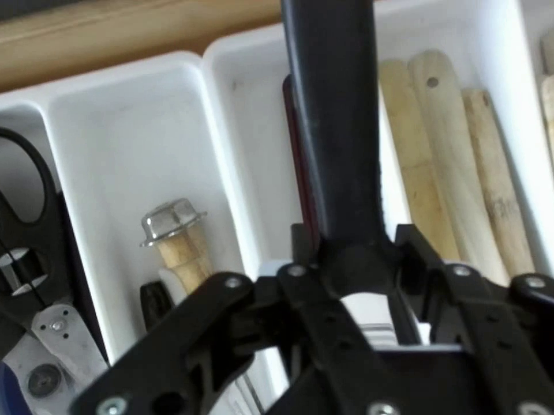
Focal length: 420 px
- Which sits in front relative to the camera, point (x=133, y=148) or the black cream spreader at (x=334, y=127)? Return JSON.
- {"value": "black cream spreader at (x=334, y=127)"}
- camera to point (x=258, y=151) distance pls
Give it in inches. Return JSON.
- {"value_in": 11.2}
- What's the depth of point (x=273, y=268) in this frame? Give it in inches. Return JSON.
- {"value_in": 5.2}
